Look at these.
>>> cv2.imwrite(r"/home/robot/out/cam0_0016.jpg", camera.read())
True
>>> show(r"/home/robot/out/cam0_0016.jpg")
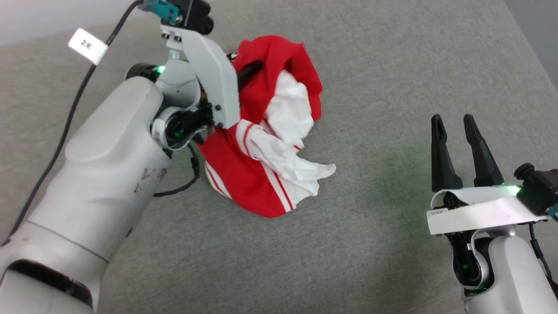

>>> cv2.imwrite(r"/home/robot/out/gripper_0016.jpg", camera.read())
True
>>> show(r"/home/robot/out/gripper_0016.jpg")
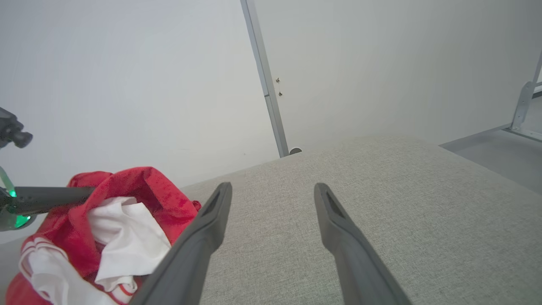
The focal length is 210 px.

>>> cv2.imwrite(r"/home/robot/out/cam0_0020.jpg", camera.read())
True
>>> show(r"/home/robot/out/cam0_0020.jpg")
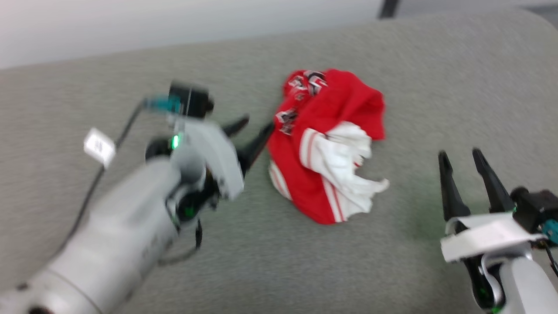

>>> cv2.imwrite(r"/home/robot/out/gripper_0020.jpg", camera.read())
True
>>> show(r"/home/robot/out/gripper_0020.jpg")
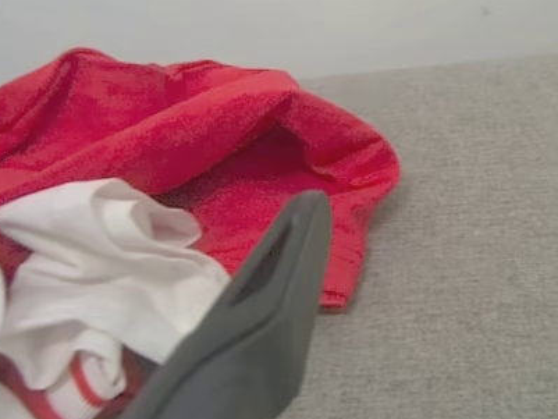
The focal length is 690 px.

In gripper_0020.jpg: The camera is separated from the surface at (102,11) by 603 millimeters.
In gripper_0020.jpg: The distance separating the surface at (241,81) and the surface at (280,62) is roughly 354 millimeters.
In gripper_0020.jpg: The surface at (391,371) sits 214 millimeters from the camera.
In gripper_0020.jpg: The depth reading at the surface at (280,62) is 599 millimeters.
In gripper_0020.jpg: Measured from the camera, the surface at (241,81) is 254 millimeters away.
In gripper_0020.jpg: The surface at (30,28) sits 624 millimeters from the camera.
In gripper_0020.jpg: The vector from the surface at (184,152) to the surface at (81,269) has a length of 53 millimeters.
